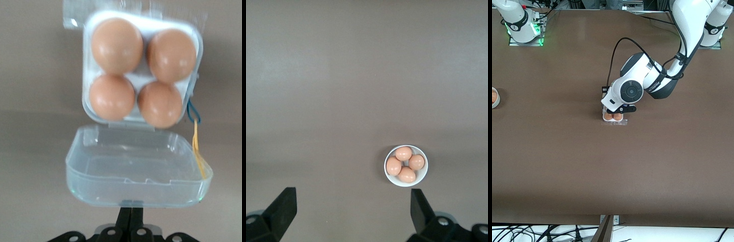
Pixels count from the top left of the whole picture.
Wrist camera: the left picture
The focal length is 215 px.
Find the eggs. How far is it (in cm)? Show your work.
Pixel: (117, 46)
Endpoints: (117, 18), (117, 74)
Apparent size = 74 − 18 = 56 px
True size ≈ 4.6 cm
Distance from the camera = focal length × true size / apparent size = 215 × 4.6 / 56 = 17.7 cm
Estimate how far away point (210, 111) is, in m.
0.26
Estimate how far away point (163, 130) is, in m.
0.25
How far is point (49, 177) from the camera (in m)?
0.29
